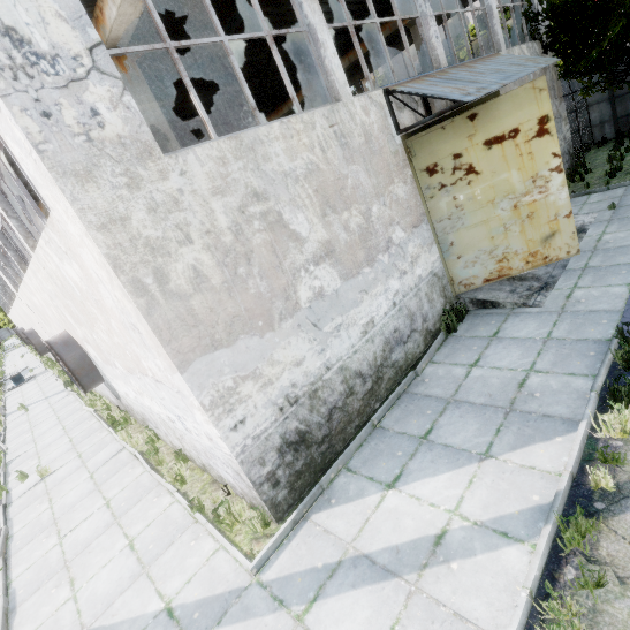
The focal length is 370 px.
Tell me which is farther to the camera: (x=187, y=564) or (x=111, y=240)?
(x=187, y=564)

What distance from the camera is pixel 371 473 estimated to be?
5.83 meters

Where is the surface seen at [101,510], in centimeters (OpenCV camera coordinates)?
(-467, 429, 816)

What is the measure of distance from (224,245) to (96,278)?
178 centimetres

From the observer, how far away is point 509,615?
3.55 m

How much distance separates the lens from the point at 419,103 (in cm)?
842

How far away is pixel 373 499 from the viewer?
212 inches

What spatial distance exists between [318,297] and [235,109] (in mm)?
21234

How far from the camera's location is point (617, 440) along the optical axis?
4.60 metres

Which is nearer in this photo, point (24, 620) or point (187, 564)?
point (187, 564)

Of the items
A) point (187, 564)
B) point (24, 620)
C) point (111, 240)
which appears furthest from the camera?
point (24, 620)

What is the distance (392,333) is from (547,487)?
3.78m

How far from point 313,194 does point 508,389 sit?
15.3 ft

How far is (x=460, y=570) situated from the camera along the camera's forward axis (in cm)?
408

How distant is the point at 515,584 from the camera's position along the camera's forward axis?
3749 mm

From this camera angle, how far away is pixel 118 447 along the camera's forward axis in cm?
1059

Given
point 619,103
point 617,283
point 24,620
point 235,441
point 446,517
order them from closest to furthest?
point 446,517
point 235,441
point 24,620
point 617,283
point 619,103

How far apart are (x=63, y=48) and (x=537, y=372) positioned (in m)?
7.92

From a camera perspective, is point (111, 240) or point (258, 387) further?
point (258, 387)

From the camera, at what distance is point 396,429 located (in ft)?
21.3

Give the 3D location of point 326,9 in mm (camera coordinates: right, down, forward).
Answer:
(469, -12364, 14816)

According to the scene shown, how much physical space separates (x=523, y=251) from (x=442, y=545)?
6770 millimetres

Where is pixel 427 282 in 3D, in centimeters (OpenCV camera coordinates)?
(260, -75, 847)
